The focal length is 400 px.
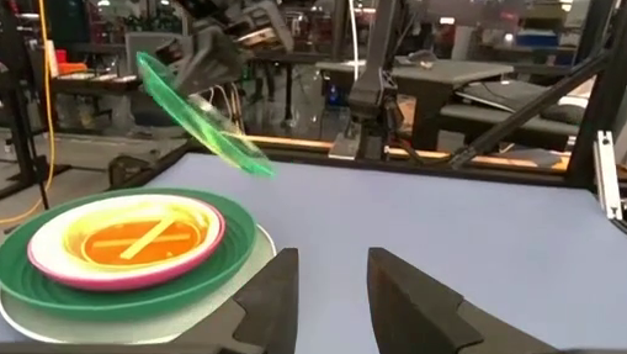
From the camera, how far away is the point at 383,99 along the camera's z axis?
2.356 ft

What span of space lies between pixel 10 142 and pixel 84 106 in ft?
2.301

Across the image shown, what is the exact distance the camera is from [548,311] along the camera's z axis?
0.398 metres

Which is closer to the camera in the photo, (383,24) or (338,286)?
(338,286)

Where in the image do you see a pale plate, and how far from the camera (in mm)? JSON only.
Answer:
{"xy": [46, 326], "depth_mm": 301}

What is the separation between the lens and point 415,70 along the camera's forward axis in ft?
3.910

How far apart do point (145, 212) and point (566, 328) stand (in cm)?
46.2

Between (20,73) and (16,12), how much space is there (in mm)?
289

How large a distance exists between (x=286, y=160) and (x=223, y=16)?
0.372 meters

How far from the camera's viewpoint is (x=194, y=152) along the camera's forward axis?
799 mm

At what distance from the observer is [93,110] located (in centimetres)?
377.5

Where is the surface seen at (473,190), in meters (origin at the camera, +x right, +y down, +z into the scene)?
(0.272, 0.024, 0.693)

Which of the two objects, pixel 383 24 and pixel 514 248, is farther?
pixel 383 24

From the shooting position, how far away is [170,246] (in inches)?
16.52

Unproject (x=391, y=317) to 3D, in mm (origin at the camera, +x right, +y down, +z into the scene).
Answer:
(17, 30, 85)

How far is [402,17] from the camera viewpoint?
696 millimetres

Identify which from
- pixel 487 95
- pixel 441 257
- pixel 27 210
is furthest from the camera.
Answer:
pixel 27 210

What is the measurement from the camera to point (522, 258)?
1.607 ft
